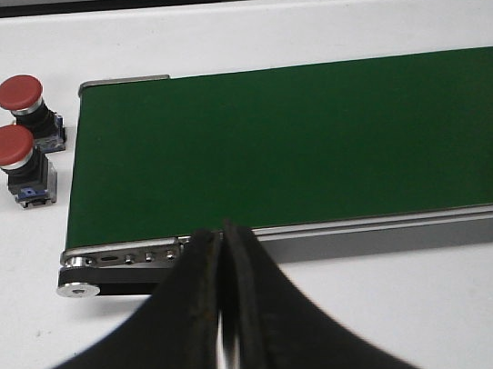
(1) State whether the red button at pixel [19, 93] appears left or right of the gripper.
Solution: Left.
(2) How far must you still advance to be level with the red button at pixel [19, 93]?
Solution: 277 mm.
